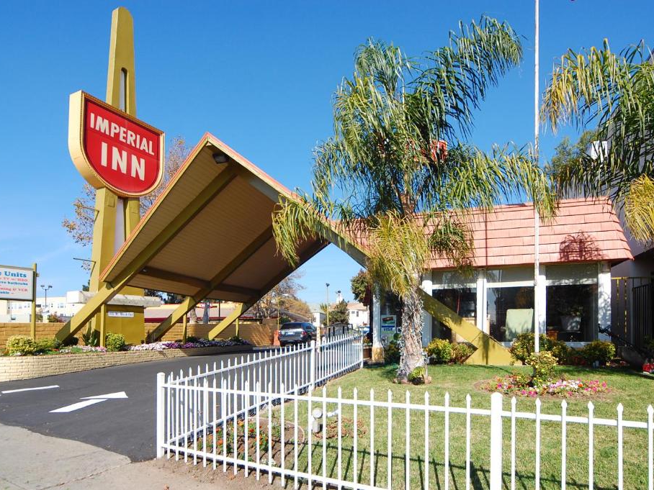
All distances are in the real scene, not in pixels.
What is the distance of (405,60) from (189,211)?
10.2m

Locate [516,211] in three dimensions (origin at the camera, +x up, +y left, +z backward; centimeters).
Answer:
(88, -505, -1452)

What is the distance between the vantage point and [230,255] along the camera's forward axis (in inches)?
869

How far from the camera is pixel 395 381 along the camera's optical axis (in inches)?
420

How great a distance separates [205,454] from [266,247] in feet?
55.0

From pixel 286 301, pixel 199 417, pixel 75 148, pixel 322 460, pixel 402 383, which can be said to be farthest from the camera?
pixel 286 301

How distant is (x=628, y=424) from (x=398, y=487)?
215 cm

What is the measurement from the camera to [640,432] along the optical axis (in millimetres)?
6441

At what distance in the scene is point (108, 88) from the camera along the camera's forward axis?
19.8 m

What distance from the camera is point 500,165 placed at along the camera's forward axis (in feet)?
30.5

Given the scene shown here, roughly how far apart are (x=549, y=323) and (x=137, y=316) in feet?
49.7

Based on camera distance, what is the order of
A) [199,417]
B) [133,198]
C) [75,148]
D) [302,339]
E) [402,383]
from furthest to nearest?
[302,339]
[133,198]
[75,148]
[402,383]
[199,417]

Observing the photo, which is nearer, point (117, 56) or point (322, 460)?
point (322, 460)

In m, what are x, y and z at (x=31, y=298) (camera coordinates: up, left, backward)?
(-1.55, 8.62, -16.07)

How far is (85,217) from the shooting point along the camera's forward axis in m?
32.5

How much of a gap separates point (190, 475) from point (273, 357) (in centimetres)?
367

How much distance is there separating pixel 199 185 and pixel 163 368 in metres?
5.83

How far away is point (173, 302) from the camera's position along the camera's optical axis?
1971 inches

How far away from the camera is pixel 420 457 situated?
584cm

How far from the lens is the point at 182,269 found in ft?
69.2

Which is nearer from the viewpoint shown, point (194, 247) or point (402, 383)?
point (402, 383)

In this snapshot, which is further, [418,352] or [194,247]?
[194,247]

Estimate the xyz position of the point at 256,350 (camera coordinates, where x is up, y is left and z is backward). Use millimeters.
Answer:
(-5046, 3366, -26276)
